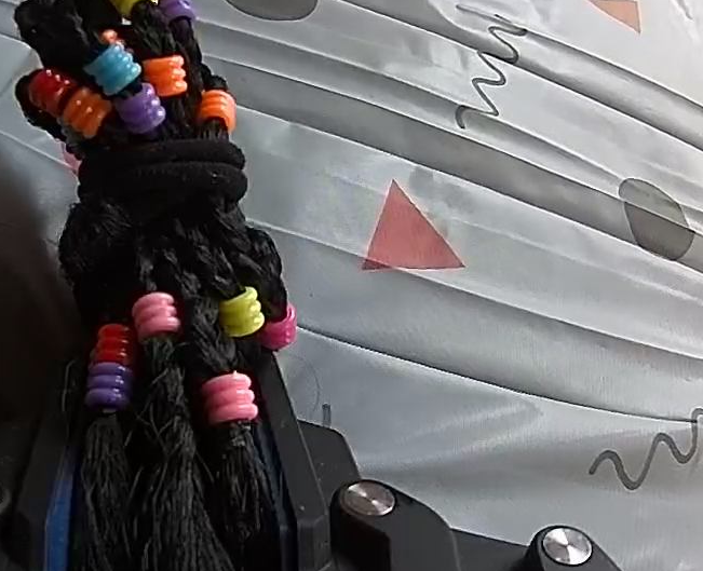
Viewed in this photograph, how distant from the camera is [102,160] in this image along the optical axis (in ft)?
0.314

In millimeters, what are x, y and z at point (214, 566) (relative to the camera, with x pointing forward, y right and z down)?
(75, -15, 34)

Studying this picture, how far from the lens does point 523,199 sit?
17.6cm

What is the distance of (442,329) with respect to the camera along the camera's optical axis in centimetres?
14.8

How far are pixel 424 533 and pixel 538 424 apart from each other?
0.242 feet

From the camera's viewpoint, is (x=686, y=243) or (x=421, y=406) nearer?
(x=421, y=406)

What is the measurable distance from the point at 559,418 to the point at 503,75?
0.358ft

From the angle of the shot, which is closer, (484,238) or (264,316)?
(264,316)

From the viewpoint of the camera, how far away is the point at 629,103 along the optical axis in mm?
218

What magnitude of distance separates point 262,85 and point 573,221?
0.093 m

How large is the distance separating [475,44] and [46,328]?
0.518 ft

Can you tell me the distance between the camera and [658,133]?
0.215 meters

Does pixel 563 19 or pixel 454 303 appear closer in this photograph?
pixel 454 303

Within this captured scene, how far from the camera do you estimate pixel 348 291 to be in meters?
0.144

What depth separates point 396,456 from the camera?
13.0cm

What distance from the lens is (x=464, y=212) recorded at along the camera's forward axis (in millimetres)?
167

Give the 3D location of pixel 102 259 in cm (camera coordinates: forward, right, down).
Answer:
(9.6, -3.8, -0.4)

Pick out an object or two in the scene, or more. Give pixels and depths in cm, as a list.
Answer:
- pale sheet (492, 114): 18.8 cm
